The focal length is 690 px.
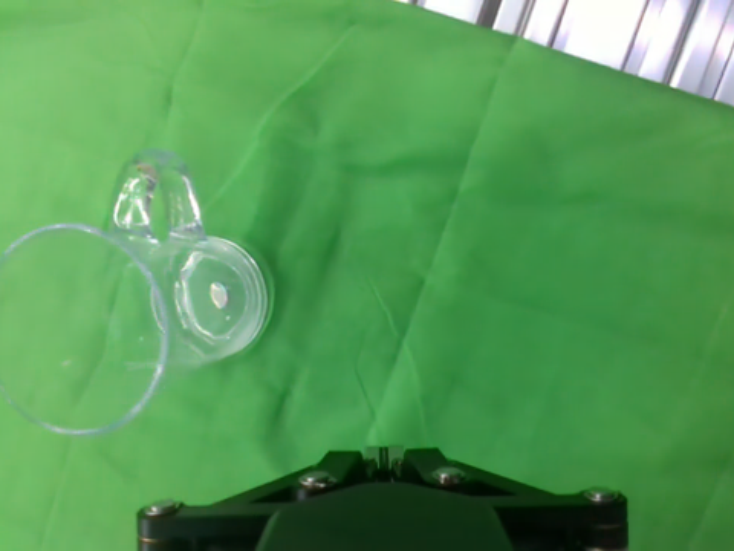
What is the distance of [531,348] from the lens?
1.244 ft

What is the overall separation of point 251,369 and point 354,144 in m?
0.149

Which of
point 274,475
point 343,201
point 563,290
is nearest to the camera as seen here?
point 563,290

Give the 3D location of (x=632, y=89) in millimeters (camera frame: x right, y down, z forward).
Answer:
(136, -95, 350)

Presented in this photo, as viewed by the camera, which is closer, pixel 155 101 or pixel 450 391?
pixel 450 391

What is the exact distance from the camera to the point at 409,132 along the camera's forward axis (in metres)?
0.384

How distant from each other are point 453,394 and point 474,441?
0.096ft

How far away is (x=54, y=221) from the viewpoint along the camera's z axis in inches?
17.53

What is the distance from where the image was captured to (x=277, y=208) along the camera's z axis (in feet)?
1.341

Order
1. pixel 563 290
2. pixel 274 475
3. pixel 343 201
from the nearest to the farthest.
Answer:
pixel 563 290 < pixel 343 201 < pixel 274 475

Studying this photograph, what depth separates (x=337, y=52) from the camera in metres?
0.390

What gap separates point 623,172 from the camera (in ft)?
1.170

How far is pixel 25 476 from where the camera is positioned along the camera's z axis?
46.9 centimetres

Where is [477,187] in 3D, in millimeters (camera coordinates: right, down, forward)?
(61, -48, 377)

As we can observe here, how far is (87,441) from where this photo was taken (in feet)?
1.493

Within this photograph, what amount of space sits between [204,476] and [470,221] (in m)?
0.229

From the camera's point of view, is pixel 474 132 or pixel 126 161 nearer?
pixel 474 132

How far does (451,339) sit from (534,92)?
142mm

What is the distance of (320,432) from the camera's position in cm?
41.5

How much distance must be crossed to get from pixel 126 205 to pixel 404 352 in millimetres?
169

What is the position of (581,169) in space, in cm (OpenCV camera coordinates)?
(11.4, -5.6, 36.2)

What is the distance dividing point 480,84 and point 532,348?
0.481ft

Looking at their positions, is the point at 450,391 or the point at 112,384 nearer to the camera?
the point at 450,391
